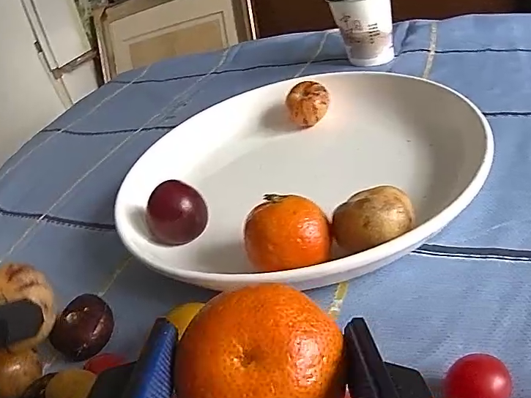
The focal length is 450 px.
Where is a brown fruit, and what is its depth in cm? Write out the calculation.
Pixel: (379, 213)
Edges: (332, 232), (410, 202)
Size in the image = sqrt((410 - 332)^2 + (232 - 202)^2) = 84 px
Physical size ≈ 4.2 cm
Depth = focal length * physical size / size in the image = 450 * 4.2 / 84 = 22.5 cm
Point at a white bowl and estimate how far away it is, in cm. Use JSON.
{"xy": [411, 134], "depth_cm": 32.5}
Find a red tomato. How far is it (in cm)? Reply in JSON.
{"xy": [477, 382], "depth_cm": 14.9}
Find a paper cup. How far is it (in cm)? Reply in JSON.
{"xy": [362, 15], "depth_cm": 44.7}
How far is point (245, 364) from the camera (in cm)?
10.2
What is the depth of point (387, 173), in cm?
30.1
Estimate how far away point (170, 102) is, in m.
0.568
